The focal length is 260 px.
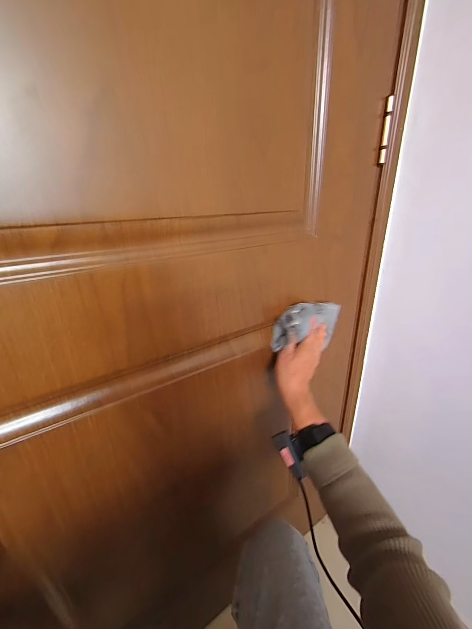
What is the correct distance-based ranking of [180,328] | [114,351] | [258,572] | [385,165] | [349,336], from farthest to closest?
[349,336]
[385,165]
[258,572]
[180,328]
[114,351]

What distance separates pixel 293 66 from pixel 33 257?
0.407 m

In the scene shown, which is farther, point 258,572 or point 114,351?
point 258,572

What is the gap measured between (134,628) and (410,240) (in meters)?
1.108

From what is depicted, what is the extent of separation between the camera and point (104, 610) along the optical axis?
0.596 meters

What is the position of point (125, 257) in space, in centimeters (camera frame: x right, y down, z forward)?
(-13.1, -6.7, 30.7)

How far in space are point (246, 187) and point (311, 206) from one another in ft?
0.473

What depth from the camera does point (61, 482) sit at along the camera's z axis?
0.343 m

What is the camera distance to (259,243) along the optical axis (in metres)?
0.401

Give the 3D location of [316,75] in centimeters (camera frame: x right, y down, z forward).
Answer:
(11.7, -34.7, 37.8)

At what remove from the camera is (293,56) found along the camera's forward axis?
0.347m

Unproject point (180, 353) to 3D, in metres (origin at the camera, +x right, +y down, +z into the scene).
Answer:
(-0.084, 0.059, 0.395)

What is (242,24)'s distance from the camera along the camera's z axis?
31.1 cm

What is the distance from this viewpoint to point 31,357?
28.0cm

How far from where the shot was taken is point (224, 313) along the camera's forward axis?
40.2 centimetres

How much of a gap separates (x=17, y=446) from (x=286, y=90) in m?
0.564

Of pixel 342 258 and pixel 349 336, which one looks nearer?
pixel 342 258

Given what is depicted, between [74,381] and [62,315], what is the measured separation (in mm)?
85

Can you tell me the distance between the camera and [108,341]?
32.0 cm

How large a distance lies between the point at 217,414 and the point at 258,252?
29.0 cm

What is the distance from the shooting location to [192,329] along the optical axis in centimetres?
38.0

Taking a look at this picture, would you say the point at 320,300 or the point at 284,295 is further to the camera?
the point at 320,300

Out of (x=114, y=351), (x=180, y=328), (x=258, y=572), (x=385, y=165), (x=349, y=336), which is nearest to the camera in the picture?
(x=114, y=351)
